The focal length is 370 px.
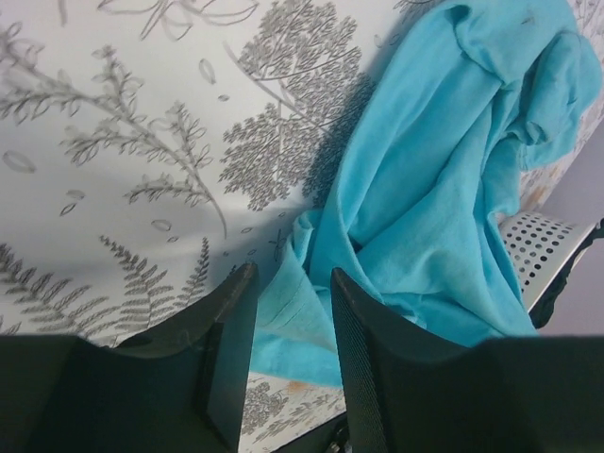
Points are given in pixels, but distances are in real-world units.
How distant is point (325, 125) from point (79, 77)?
105 millimetres

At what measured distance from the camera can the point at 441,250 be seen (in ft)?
0.656

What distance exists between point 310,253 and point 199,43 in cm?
11.5

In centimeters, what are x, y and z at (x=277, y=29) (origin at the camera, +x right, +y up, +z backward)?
(-0.6, 7.2, -13.3)

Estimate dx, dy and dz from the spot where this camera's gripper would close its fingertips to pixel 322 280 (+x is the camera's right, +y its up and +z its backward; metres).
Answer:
(0.016, -0.009, -0.049)

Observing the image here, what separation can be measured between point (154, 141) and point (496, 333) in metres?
0.217

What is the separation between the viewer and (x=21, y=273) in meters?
0.118

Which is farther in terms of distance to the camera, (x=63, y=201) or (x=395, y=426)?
(x=63, y=201)

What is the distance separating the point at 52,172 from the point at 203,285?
0.282ft

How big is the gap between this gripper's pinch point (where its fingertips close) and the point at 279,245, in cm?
5.2

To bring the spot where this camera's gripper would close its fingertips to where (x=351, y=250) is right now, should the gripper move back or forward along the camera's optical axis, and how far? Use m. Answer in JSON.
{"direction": "forward", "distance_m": 0.039}

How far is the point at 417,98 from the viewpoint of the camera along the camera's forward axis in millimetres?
197

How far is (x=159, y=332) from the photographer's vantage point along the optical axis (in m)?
0.080

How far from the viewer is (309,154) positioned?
7.00 inches

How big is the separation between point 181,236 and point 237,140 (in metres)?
0.046

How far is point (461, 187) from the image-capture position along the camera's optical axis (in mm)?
201

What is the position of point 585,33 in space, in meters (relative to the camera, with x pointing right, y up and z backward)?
(0.268, 0.181, -0.337)

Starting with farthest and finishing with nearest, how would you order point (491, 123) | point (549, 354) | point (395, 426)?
point (491, 123), point (395, 426), point (549, 354)

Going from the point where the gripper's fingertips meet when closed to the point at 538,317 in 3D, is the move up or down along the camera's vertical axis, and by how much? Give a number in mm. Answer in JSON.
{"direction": "down", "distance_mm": 104}

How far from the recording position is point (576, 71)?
0.257 metres

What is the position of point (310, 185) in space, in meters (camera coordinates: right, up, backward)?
(0.008, 0.023, -0.191)

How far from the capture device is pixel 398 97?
18.6 cm

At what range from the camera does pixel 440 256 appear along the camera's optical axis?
0.202 m

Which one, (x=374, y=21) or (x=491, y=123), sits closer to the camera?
(x=374, y=21)

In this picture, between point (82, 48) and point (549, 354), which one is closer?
point (549, 354)

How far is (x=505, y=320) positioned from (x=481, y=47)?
160mm

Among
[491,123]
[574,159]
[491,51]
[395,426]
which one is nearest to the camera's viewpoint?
[395,426]
